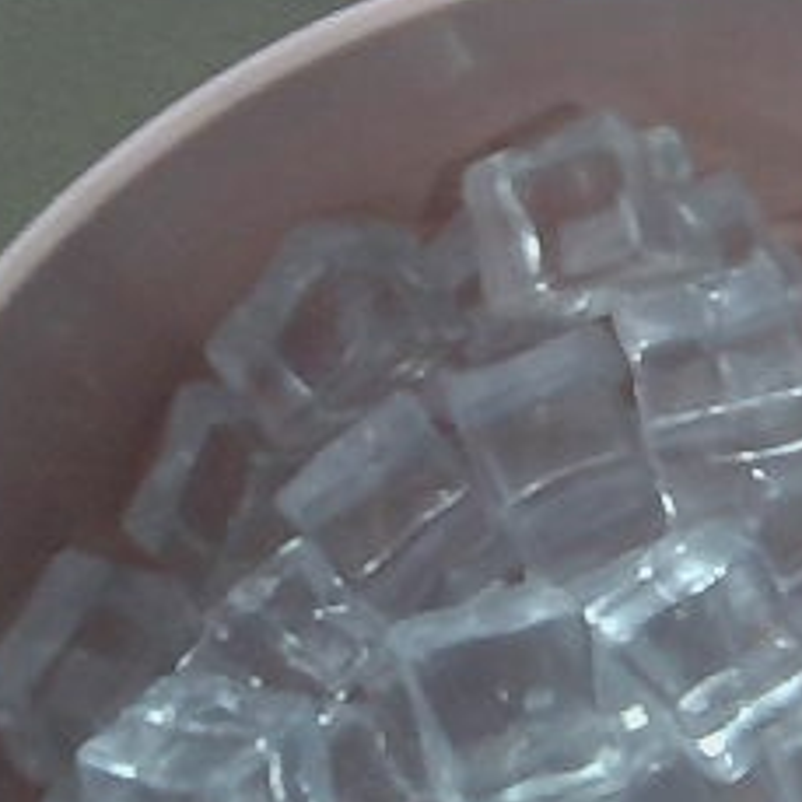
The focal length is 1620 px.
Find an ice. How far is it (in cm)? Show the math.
Pixel: (548, 418)
Opposite edges: (524, 351), (599, 562)
Apparent size = √((599 − 524)² + (562 − 351)²) = 224 px
Physical size ≈ 2.8 cm
Depth = focal length × physical size / apparent size = 1620 × 2.8 / 224 = 20.2 cm
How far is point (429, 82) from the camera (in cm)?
18.0
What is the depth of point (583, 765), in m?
0.202
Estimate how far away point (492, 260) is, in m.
0.205
